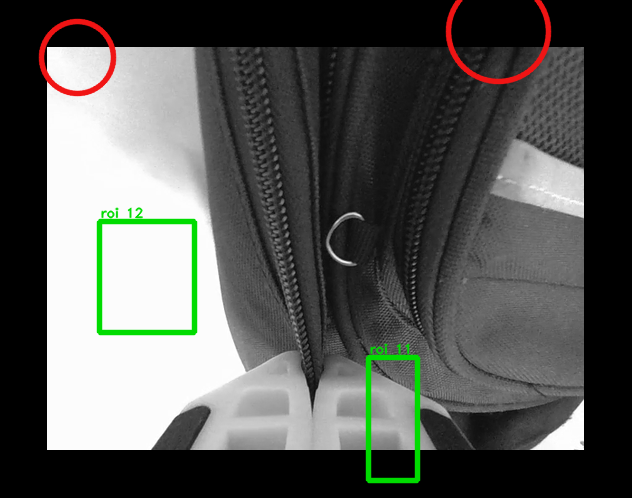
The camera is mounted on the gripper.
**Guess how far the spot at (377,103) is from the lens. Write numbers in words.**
three inches

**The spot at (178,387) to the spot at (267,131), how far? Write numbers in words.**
five inches

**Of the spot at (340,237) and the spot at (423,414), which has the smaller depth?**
the spot at (423,414)

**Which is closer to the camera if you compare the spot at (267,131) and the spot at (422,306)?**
the spot at (267,131)

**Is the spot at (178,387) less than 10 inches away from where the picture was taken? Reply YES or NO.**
YES

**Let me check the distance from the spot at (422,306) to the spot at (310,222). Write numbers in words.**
two inches

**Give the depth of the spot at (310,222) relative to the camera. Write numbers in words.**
three inches

